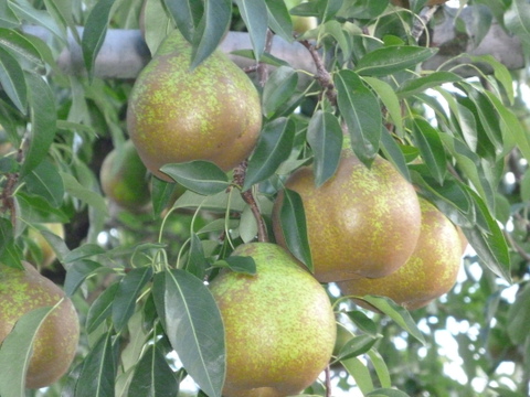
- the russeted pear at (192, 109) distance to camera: 90 cm
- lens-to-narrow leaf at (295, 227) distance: 90 cm
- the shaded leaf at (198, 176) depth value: 90 cm
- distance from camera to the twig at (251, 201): 95 cm
